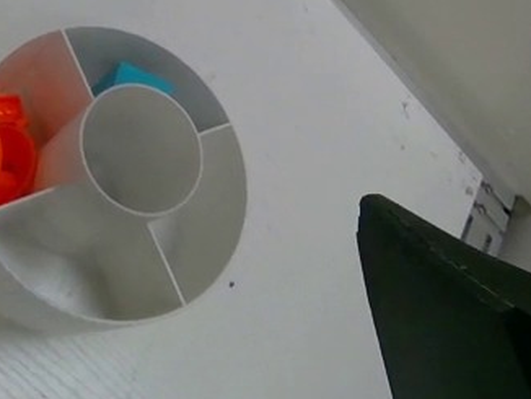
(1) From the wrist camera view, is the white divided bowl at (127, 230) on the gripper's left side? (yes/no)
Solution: yes
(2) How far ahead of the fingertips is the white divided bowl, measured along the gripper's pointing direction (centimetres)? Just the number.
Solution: 7
